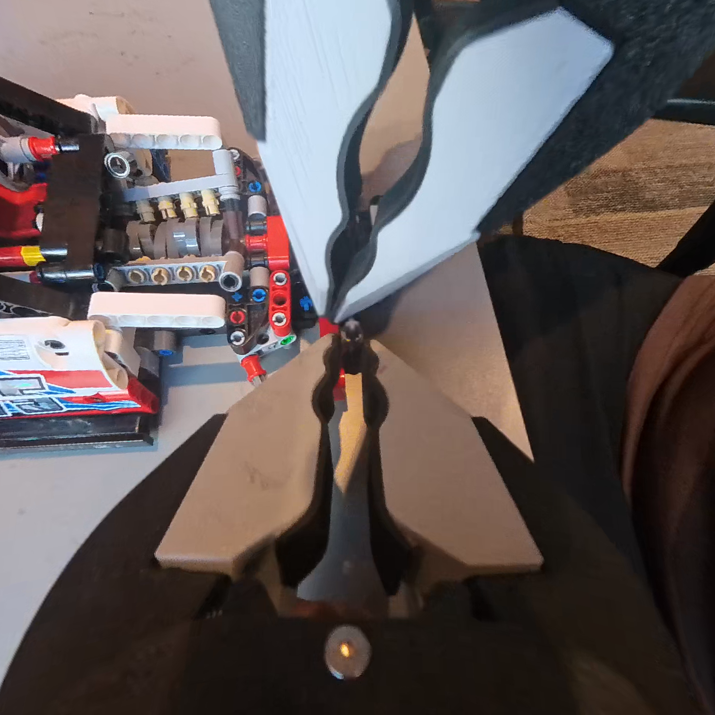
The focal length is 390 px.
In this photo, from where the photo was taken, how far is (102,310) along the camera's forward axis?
11.5 centimetres

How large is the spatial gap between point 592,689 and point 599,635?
0.42 inches

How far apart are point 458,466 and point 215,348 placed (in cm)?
11.8

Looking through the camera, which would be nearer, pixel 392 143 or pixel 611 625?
pixel 611 625

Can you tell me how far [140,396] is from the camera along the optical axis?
0.441 ft

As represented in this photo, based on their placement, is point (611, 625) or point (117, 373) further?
point (117, 373)

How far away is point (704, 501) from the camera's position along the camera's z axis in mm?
194

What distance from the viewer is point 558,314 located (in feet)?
0.889

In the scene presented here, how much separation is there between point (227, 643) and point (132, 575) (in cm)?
2.2

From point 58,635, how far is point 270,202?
144 mm

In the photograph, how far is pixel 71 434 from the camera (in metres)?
0.136

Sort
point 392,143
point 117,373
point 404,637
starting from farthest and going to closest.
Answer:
point 392,143 → point 117,373 → point 404,637

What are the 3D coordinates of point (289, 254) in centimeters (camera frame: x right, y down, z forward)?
(-2.6, -3.8, 14.9)

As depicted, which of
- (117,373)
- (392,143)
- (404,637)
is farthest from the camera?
(392,143)

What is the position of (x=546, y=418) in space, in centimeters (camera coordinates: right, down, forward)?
(11.8, 3.8, 24.4)

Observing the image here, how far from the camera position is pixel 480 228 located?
100mm

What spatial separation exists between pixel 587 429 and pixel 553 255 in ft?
0.429

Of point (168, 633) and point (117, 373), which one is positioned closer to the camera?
point (168, 633)

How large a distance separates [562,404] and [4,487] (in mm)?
281

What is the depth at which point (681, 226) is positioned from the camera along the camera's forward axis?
106.5 centimetres

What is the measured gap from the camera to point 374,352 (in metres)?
0.121

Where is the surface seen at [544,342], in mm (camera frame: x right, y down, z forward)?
(124, -10, 263)

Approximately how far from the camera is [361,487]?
0.146 metres
